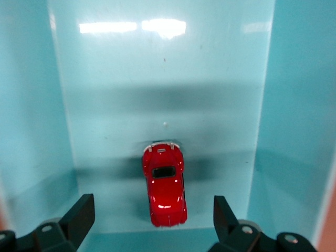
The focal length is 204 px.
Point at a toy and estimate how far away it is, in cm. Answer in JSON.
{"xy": [165, 189], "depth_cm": 20.8}
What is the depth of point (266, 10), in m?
0.204
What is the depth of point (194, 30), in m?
0.206
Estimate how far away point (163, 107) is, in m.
0.230
